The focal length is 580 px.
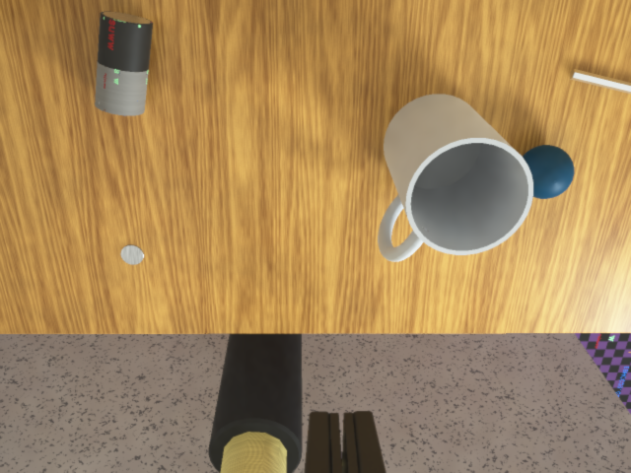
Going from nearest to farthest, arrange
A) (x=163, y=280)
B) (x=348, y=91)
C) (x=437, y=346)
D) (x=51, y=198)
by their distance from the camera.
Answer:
1. (x=348, y=91)
2. (x=51, y=198)
3. (x=163, y=280)
4. (x=437, y=346)

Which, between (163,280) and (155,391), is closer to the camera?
(163,280)

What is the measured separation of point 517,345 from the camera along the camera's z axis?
1.071m

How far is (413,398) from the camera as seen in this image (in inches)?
37.09

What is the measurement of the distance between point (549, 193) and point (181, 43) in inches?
11.08

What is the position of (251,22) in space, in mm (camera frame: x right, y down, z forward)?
(-43, -147, 396)

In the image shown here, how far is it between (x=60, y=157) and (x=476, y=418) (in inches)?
28.77

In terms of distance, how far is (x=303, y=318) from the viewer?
50.9 centimetres

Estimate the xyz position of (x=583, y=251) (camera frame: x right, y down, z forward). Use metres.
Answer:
(0.224, 0.013, 0.484)

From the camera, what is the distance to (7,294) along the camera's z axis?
49.1 cm

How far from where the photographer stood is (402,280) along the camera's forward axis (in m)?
0.493

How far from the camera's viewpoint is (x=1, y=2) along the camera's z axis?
38.7 centimetres

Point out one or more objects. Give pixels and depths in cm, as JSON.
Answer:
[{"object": "battery", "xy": [122, 63], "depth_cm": 37.5}, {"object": "coin", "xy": [132, 254], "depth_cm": 47.4}, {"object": "mug", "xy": [455, 183], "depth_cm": 44.6}, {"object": "ball", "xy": [549, 170], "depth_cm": 41.0}]

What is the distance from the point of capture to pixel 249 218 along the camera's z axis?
0.464 m

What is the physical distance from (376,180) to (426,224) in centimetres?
8.0

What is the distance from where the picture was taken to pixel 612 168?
1.479 feet

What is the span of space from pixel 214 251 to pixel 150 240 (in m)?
0.052

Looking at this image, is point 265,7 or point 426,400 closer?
point 265,7
